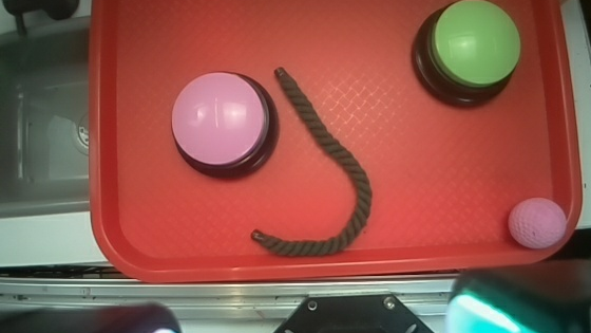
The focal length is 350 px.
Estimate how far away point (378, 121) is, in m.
0.300
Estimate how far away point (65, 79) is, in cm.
30.1
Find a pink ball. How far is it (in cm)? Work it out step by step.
Pixel: (538, 221)
Edge pixels: (509, 223), (566, 223)
Span in pixels = 566 − 509 = 57 px
True span ≈ 4.2 cm
Depth = focal length × true span / span in pixels = 350 × 4.2 / 57 = 25.8 cm
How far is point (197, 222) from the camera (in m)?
0.295
